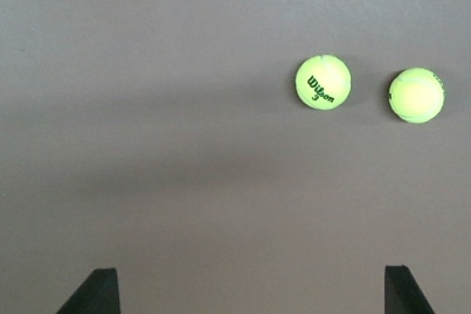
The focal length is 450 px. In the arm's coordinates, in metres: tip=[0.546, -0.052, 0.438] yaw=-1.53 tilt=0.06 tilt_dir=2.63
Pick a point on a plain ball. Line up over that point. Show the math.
Plain ball: pixel (416, 95)
Spot straight below the gripper: (280, 101)
Error right in the picture ≈ 0.163 m
Error up in the picture ≈ 0.013 m
Picture right, in the arm's axes = (cos(yaw), sin(yaw)) = (cos(-1.53), sin(-1.53)) = (0.041, -0.999)
Picture up, in the arm's axes = (-sin(yaw), cos(yaw)) = (0.999, 0.041)
Move = error right × picture right + error up × picture up = 0.163 × (0.041, -0.999) + 0.013 × (0.999, 0.041) = (0.020, -0.162) m
New position = tip + move = (0.546, -0.052) + (0.020, -0.162) = (0.566, -0.214) m
Distance to move = √(0.020² + (-0.162)²) = 0.163 m
Lined up before moving (within 0.02 m)? 0.163 ≥ 0.02, so no
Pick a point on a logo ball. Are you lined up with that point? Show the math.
Logo ball: pixel (321, 81)
Spot straight below the gripper: (280, 101)
Error right in the picture ≈ 0.050 m
Error up in the picture ≈ 0.032 m
Picture right, in the arm's axes = (cos(yaw), sin(yaw)) = (cos(-1.53), sin(-1.53)) = (0.041, -0.999)
Picture up, in the arm's axes = (-sin(yaw), cos(yaw)) = (0.999, 0.041)
Move = error right × picture right + error up × picture up = 0.050 × (0.041, -0.999) + 0.032 × (0.999, 0.041) = (0.034, -0.049) m
New position = tip + move = (0.546, -0.052) + (0.034, -0.049) = (0.580, -0.101) m
Distance to move = √(0.034² + (-0.049)²) = 0.060 m
Lined up (within 0.02 m)? 0.060 ≥ 0.02, so no
